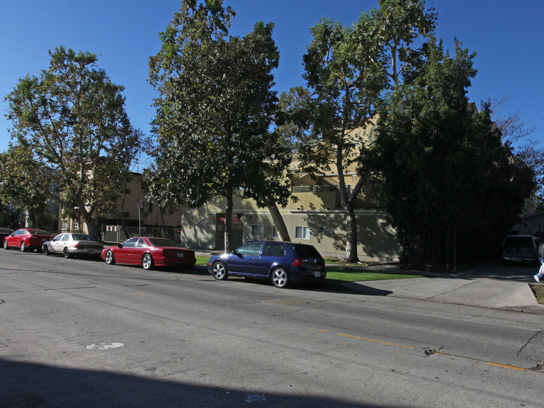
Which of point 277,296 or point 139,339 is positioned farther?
point 277,296

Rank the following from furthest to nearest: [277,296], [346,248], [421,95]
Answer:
[346,248], [421,95], [277,296]

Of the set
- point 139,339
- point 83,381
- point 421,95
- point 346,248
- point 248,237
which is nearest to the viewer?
point 83,381

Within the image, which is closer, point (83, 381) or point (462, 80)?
point (83, 381)

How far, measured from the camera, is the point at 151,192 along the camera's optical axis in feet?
68.1

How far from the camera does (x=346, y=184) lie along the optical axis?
28716 millimetres

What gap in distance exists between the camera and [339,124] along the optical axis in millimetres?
22405

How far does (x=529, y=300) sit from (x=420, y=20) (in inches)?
579

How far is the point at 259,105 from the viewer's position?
65.0 ft

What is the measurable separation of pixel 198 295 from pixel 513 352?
761cm

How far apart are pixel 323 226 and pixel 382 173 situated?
7516 mm

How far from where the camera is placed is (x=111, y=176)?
32.6 meters

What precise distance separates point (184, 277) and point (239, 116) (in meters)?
7.21

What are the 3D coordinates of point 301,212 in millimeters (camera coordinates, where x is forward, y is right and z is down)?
(29159, 1939, 521)

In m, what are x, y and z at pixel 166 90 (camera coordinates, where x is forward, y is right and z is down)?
(24.75, -5.91, -6.34)

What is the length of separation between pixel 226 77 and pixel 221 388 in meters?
16.7

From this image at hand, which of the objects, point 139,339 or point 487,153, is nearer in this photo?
point 139,339

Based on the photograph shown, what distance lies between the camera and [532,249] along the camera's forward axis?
2430 centimetres

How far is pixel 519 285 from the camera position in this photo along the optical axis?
644 inches

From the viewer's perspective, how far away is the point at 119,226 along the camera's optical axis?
37.7 m

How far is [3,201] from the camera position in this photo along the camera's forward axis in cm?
3234

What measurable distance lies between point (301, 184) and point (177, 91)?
1197 centimetres

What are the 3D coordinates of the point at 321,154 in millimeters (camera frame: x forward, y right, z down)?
(23558, 2630, -2595)
